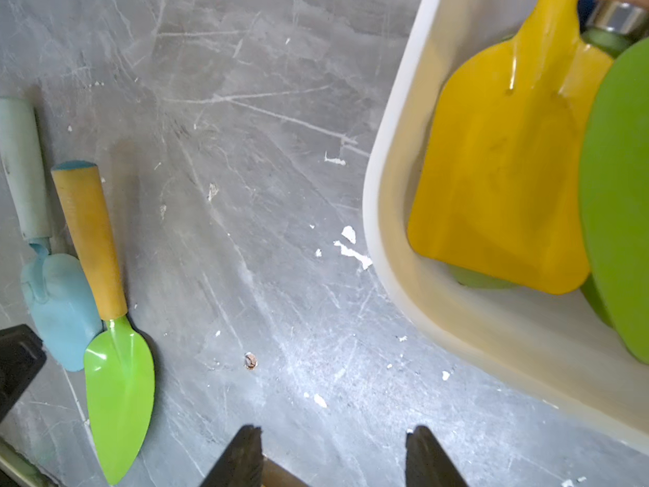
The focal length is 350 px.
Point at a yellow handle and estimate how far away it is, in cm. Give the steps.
Position in the image: (75, 176)
Edge pixels: (72, 161), (115, 318)
Size in the image = √((115 - 72)² + (318 - 161)²) = 163 px
Real size ≈ 10.4 cm
Distance = focal length · real size / size in the image = 350 · 10.4 / 163 = 22.3 cm
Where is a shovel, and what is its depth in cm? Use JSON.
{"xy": [54, 285], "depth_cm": 26.4}
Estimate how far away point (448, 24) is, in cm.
12.1
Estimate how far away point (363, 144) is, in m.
0.190
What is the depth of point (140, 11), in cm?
23.7
